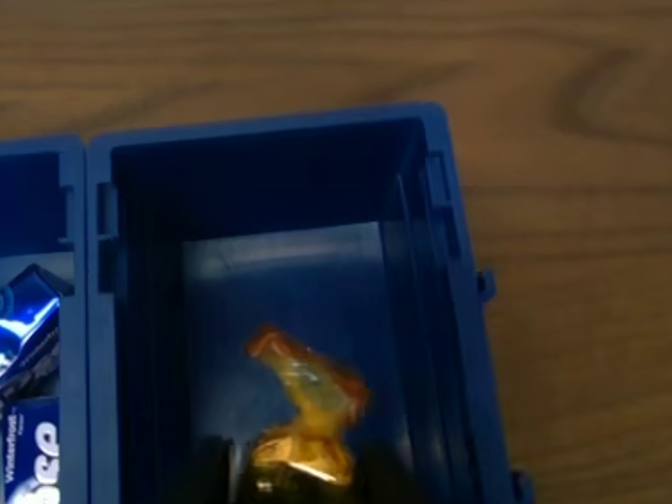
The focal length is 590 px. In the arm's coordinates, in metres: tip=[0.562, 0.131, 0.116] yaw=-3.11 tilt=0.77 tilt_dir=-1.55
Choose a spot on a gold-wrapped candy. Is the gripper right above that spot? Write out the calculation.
Gold-wrapped candy: at (302, 454)
Where the gripper would land: (306, 437)
Gap right in the picture ≈ 0.000 m
Gap up in the picture ≈ -0.002 m
Picture right, in the arm's axes = (cos(yaw), sin(yaw)) = (cos(-3.11), sin(-3.11)) = (-1.000, -0.032)
Picture up, in the arm's axes = (-sin(yaw), cos(yaw)) = (0.032, -1.000)
Move = gap right × picture right + gap up × picture up = 0.000 × (-1.000, -0.032) + (-0.002) × (0.032, -1.000) = (0.000, 0.002) m
New position = tip + move = (0.562, 0.131) + (0.000, 0.002) = (0.562, 0.133) m
Distance to move = √(0.000² + 0.002²) = 0.002 m
Lined up (within 0.02 m)? 0.002 < 0.02, so yes
